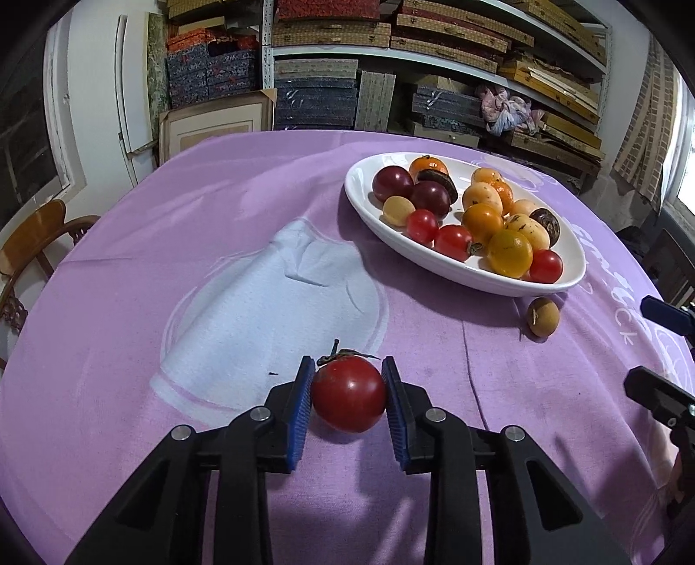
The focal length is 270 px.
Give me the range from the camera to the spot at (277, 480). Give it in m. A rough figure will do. Around 0.10 m
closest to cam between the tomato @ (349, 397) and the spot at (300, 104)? The tomato @ (349, 397)
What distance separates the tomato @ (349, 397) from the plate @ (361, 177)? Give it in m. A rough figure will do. Around 0.23 m
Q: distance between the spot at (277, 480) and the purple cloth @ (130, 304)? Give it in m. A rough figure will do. Around 0.17 m
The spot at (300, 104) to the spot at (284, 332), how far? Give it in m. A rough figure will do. Around 1.31 m
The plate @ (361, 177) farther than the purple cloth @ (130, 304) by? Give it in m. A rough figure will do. Around 0.09 m
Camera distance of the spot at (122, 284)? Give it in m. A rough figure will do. Around 0.18 m
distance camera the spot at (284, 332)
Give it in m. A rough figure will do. Around 0.16 m
